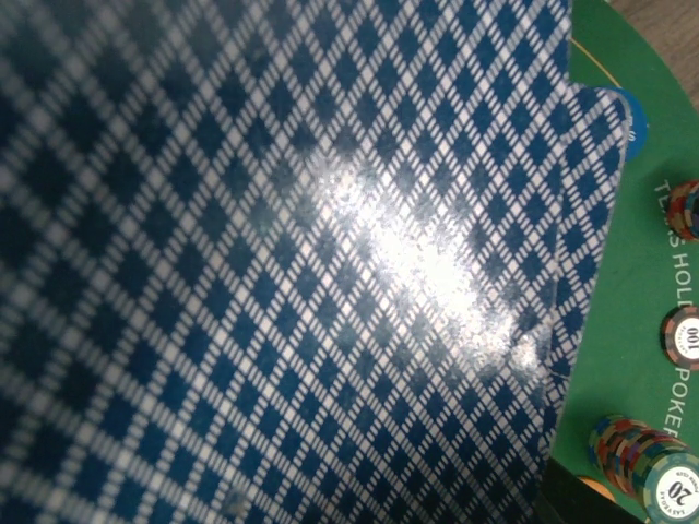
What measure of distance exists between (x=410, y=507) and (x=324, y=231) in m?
0.030

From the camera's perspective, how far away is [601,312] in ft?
0.864

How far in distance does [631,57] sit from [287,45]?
0.326 meters

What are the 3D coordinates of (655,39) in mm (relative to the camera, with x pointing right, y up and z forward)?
(198, 148, 278)

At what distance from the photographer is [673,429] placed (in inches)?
10.52

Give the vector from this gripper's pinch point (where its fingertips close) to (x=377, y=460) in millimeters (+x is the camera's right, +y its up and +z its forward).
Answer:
(2, 16, -54)

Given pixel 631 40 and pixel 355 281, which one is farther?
pixel 631 40

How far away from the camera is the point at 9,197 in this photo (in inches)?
1.04

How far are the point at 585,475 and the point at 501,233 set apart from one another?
0.929 ft

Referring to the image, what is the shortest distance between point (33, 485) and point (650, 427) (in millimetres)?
301

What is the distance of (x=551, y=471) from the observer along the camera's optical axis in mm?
62

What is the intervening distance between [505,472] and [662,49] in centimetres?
33.9

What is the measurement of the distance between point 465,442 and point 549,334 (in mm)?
15

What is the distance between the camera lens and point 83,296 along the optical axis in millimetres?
29

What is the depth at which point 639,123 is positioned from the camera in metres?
0.267

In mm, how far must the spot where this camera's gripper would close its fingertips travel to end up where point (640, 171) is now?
270

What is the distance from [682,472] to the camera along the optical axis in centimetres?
21.4

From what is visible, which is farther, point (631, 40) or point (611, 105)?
point (631, 40)

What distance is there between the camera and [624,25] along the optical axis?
0.894ft

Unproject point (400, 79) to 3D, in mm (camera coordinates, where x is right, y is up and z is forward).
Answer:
(4, 15, 35)

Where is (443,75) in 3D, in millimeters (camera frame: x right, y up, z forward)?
(8, 16, 37)

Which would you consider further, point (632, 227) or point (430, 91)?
point (632, 227)

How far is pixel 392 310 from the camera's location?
0.039 meters

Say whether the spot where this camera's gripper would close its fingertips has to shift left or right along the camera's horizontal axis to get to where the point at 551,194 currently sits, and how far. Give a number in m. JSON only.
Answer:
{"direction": "right", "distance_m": 0.019}

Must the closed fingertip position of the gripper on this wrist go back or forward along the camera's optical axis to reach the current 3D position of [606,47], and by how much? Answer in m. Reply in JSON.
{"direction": "forward", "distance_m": 0.175}
